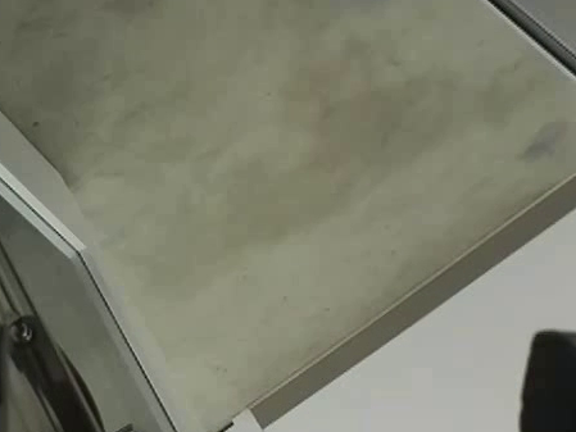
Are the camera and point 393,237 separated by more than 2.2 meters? yes
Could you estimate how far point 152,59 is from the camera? Roughly 1.9 meters.
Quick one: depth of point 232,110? Roughly 2.1 meters from the viewpoint.
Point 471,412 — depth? 3.0 meters or so.
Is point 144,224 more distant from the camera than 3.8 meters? no
